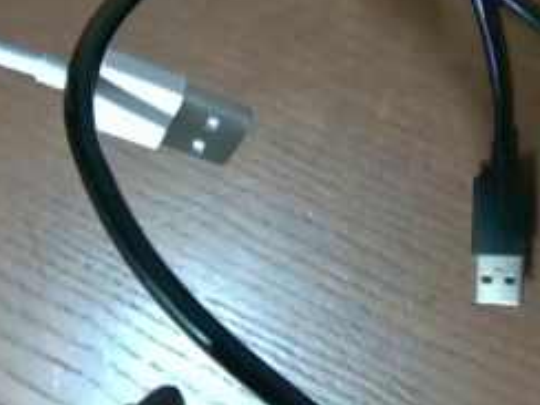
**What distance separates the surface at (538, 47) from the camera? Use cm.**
Looks like 18.3 cm.

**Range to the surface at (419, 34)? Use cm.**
19.0 cm or so.

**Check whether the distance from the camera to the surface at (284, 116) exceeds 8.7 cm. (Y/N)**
Y

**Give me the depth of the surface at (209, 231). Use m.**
About 0.209 m.

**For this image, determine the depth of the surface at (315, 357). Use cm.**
Maybe 20.5 cm.

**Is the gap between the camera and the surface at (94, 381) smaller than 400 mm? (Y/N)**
Y

